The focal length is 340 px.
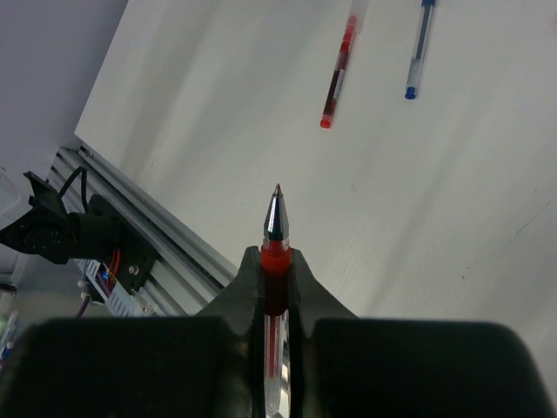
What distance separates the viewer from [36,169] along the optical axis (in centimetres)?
66.8

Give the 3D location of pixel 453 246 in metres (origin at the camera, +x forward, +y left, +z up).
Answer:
(0.254, -0.129, -0.026)

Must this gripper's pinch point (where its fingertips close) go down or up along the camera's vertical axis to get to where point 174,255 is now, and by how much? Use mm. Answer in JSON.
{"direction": "down", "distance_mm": 35}

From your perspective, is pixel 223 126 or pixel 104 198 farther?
pixel 104 198

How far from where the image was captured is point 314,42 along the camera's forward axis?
36.1cm

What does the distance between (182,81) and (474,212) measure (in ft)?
1.35

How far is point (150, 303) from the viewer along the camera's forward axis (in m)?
0.44

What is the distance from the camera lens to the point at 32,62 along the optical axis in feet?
1.94

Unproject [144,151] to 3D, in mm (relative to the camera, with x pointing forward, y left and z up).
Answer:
(508, 205, 92)

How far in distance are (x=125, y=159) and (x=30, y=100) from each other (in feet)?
0.84

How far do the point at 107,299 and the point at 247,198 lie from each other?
28.3cm

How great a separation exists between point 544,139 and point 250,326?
25.9cm

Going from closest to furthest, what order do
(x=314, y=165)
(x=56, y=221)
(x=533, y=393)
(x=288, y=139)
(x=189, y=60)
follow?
(x=533, y=393) → (x=314, y=165) → (x=288, y=139) → (x=56, y=221) → (x=189, y=60)

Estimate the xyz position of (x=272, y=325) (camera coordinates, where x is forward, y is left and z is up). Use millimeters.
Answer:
(119, 3, -39)

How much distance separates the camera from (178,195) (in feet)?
1.46

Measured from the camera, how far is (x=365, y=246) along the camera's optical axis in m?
0.29

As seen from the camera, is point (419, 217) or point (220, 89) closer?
point (419, 217)

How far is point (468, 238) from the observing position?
24.9 centimetres

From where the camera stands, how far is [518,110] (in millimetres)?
245

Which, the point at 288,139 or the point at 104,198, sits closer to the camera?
the point at 288,139

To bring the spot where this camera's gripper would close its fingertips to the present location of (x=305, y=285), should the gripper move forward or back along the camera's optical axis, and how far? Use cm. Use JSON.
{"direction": "back", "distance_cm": 4.9}

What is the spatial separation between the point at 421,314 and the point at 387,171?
0.12 m

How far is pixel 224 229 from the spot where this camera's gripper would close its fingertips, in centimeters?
24.9

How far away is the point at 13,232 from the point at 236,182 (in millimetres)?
251

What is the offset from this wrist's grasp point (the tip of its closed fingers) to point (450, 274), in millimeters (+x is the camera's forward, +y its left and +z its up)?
(103, -127, -27)

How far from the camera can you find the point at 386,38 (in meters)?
0.31

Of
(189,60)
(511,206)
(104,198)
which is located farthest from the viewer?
(104,198)
